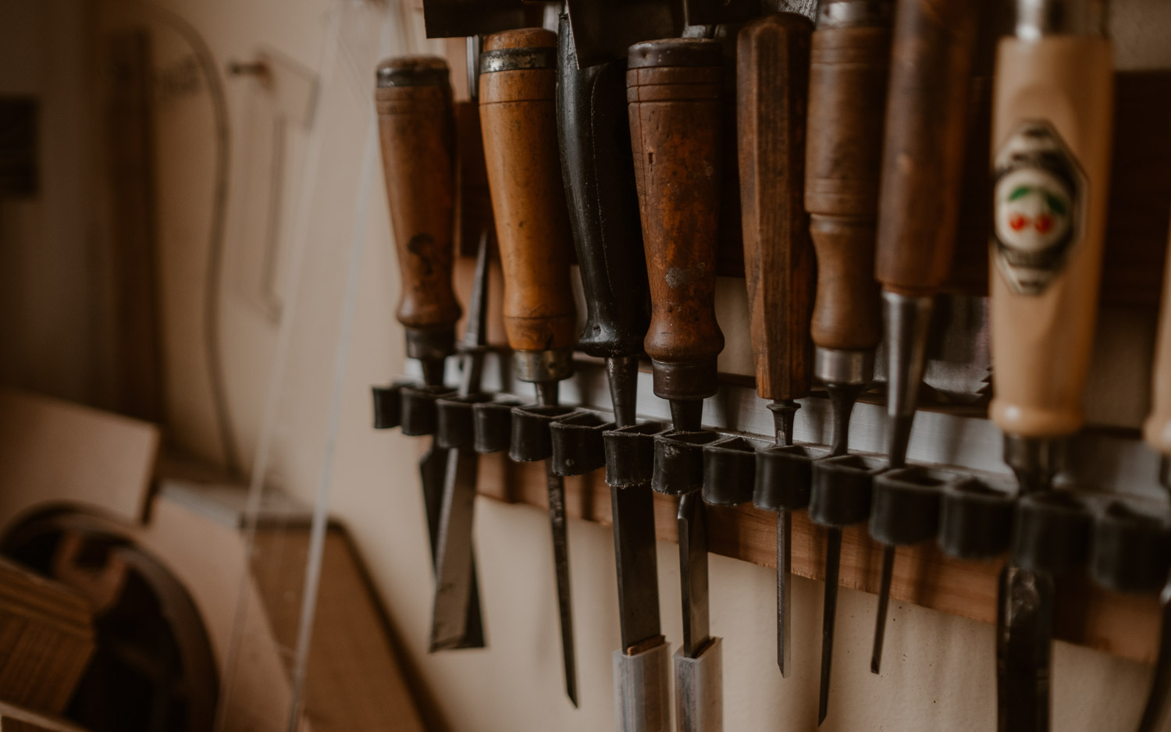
The length of the chisel at column 532, row 239 is what?
A: 25.5 centimetres B: 45.4 centimetres C: 80.9 centimetres
=> A: 25.5 centimetres
